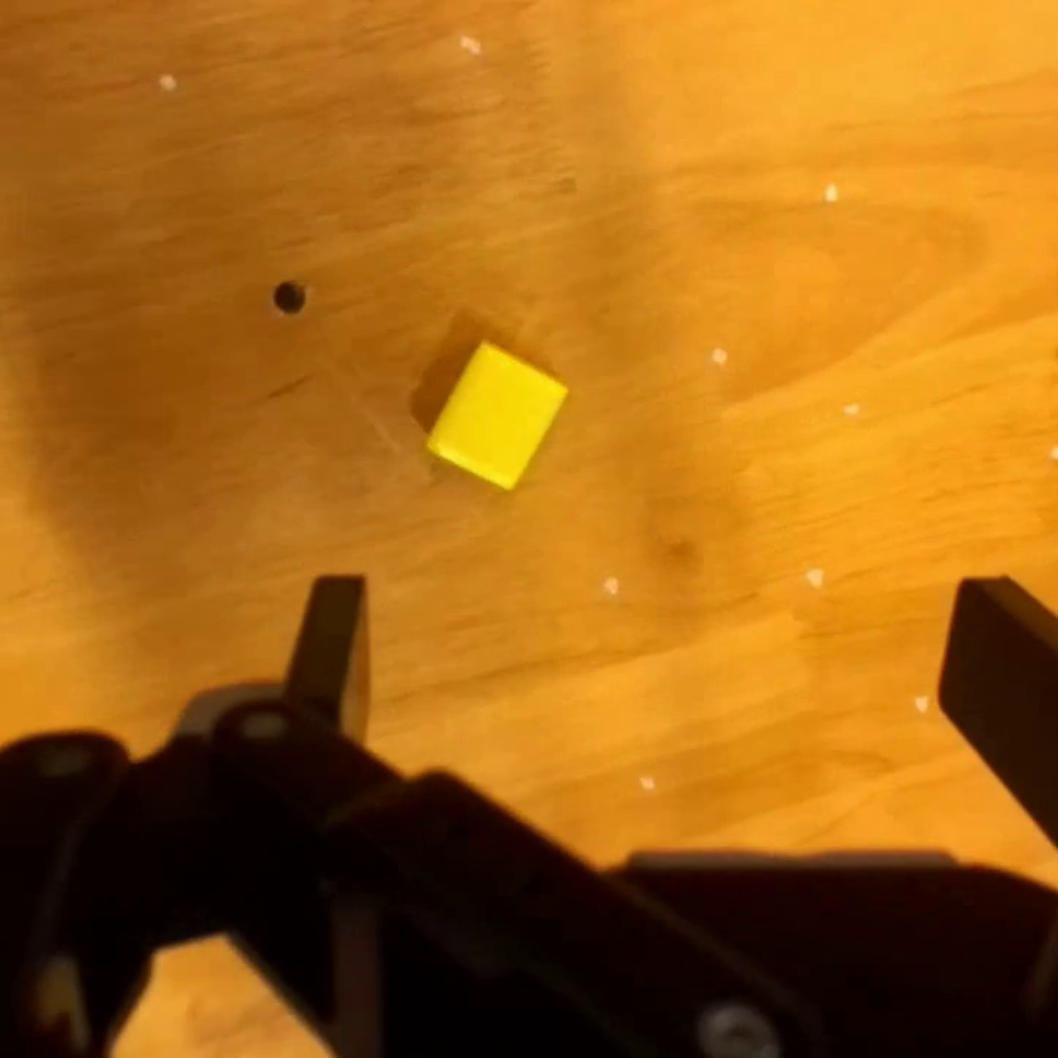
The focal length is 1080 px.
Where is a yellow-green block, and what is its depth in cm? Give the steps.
Pixel: (504, 398)
Edge pixels: (468, 470), (526, 363)
Size in the image = sqrt((526 - 468)^2 + (470 - 363)^2) = 122 px
Real size ≈ 3.4 cm
Depth = focal length * real size / size in the image = 1080 * 3.4 / 122 = 30.1 cm
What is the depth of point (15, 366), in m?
0.297
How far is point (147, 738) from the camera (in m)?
0.334
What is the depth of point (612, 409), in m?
0.329
